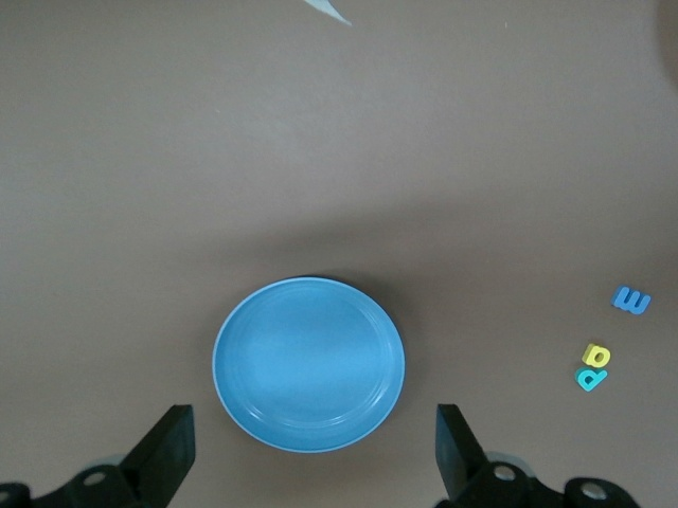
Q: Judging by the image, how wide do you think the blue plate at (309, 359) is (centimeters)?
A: ~19.6 centimeters
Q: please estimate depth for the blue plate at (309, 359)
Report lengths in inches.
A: ~17.4 inches
